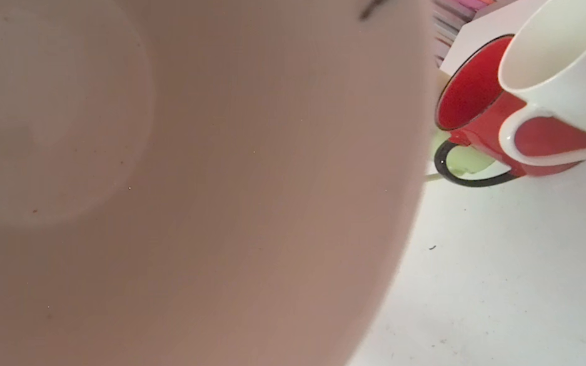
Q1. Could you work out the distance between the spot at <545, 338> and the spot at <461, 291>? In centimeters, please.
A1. about 8.9 centimeters

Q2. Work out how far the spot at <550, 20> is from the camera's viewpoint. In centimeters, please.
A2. about 36.3 centimeters

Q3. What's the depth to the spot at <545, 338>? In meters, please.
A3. about 0.363 meters

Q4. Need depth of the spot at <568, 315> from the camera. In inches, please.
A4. about 14.1 inches

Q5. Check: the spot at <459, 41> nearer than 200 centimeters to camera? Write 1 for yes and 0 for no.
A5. 1

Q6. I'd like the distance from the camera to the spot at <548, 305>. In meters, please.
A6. about 0.374 meters

